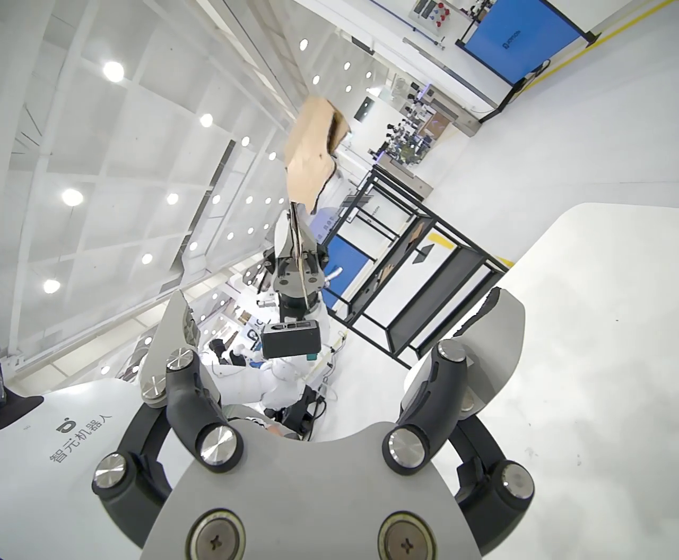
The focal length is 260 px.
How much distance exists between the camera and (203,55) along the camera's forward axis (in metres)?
3.313

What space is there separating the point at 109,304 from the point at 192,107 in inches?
138.72

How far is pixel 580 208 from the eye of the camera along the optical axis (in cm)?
48.3

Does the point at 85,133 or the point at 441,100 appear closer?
the point at 85,133

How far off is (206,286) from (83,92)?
12.881 ft

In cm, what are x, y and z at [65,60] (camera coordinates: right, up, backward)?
(-247.5, 204.9, -216.5)

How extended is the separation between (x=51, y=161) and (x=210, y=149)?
7.282 feet

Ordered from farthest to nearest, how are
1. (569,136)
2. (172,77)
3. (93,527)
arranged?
(172,77) > (569,136) > (93,527)

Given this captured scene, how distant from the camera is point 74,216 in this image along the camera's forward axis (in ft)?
10.111

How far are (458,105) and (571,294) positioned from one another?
16.990 feet

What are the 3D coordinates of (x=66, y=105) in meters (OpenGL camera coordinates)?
(-2.628, 1.712, -2.390)

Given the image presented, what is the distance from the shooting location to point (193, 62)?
3250 mm

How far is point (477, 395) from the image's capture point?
0.076 meters

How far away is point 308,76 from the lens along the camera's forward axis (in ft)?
16.242

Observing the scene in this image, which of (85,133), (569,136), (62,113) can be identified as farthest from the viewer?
(85,133)

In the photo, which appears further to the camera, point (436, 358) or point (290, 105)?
point (290, 105)

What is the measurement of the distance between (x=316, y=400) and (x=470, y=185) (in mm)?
3495

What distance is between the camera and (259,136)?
5097 mm

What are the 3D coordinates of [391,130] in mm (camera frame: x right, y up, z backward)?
(1470, 3133, -5479)

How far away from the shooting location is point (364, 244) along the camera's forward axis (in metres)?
4.404

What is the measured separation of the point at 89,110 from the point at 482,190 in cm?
440.1

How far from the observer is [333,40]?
497.2cm

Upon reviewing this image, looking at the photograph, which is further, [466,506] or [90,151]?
[90,151]
